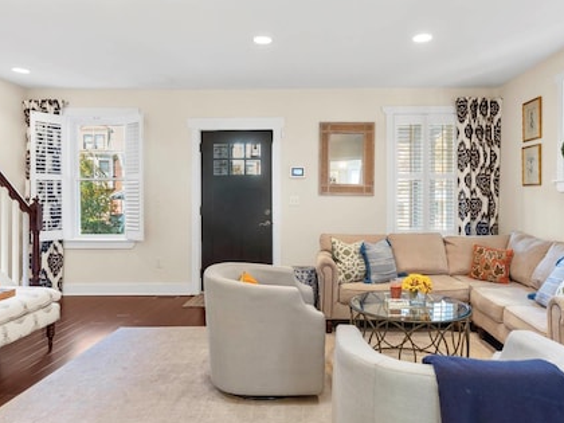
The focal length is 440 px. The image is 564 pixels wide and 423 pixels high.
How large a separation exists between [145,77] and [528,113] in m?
4.25

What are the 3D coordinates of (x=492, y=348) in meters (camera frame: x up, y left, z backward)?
(-1.15, -1.76, -3.55)

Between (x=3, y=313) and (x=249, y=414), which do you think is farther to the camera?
(x=3, y=313)

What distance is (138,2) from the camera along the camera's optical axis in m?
3.14

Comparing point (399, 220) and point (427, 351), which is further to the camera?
point (399, 220)

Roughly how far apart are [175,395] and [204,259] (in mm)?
2927

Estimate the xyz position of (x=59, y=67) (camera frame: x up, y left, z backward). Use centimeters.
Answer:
(151, 232, -473)

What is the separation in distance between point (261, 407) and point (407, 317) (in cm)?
106

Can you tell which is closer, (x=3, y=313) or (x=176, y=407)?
(x=176, y=407)

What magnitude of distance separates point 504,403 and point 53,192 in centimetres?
567

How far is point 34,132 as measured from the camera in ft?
17.8

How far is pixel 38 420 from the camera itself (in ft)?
8.41

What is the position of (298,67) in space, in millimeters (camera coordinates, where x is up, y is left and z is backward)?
(1511, -184, -4575)

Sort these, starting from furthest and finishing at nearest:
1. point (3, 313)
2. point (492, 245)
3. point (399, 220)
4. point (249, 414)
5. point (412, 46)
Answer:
point (399, 220) → point (492, 245) → point (412, 46) → point (3, 313) → point (249, 414)

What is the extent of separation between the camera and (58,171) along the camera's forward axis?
18.6 feet

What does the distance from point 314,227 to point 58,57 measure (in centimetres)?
328

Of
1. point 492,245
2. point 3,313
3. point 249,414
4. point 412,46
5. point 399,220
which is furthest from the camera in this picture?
point 399,220

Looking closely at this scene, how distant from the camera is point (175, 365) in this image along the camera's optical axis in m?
3.32

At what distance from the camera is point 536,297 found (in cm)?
323

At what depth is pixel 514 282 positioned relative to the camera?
4.10 m

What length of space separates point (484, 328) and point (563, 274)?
2.69ft

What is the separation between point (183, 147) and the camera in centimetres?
563

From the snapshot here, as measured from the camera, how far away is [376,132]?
5367 millimetres
